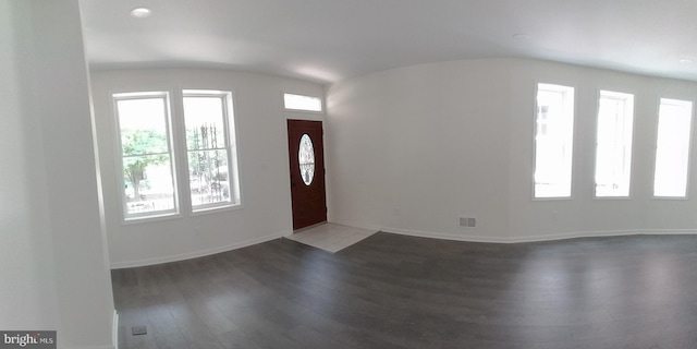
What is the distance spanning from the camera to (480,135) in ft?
14.3

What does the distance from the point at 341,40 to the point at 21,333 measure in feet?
11.1

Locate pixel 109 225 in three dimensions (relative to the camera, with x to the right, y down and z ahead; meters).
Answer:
(-3.20, 0.68, 3.84)

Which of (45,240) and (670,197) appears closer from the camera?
(45,240)

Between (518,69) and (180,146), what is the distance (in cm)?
505

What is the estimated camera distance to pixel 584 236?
4.64 metres

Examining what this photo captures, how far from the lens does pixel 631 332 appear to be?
86.5 inches

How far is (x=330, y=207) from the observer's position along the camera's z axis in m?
5.95

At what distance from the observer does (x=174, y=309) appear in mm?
2742

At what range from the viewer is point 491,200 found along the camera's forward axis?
437cm

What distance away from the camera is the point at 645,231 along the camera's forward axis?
4.90m

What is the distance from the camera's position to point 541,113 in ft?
14.8

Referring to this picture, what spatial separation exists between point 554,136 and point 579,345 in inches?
139

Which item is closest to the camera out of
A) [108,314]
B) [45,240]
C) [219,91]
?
[45,240]

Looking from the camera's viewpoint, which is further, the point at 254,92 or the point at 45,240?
the point at 254,92

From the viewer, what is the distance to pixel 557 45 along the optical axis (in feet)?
11.7

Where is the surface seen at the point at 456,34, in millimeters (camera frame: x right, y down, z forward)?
(1234, -1594, 3262)

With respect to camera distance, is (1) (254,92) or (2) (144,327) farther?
(1) (254,92)

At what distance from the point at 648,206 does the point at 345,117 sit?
217 inches

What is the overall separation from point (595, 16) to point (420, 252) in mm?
3198

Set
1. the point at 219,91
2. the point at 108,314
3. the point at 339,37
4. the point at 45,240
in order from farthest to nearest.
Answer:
the point at 219,91, the point at 339,37, the point at 108,314, the point at 45,240

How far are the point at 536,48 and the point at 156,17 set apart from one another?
14.2ft

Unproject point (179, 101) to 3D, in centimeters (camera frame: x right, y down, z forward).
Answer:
(-243, -104, 411)
